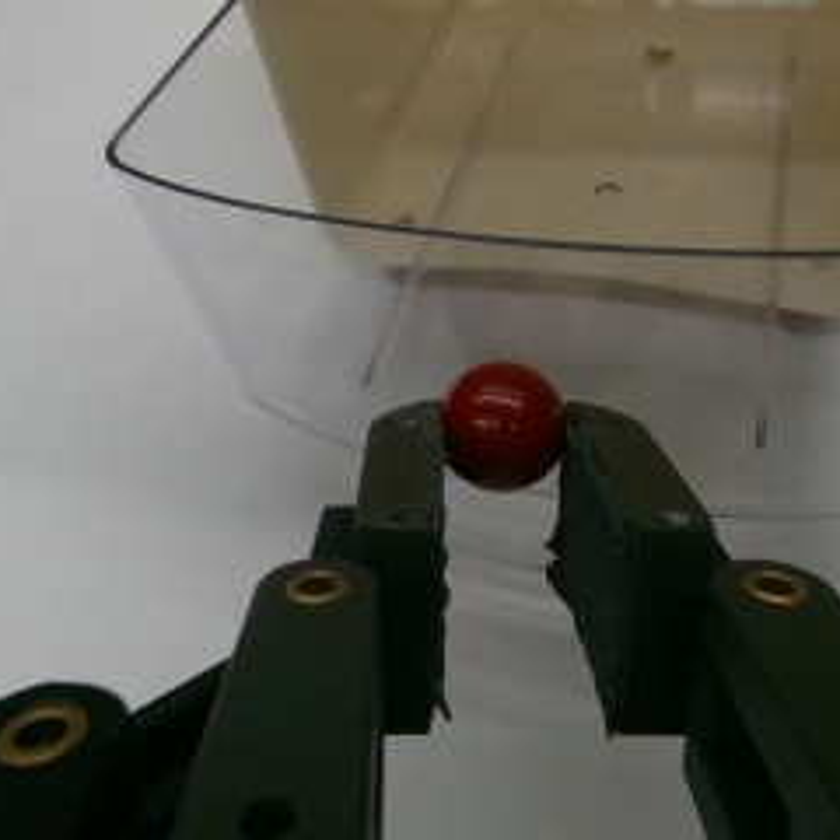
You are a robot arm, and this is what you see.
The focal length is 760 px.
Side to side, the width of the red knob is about 15 millimeters.
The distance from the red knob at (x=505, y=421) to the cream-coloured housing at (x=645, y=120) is 160 millimeters.
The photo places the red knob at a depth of 96 millimeters.
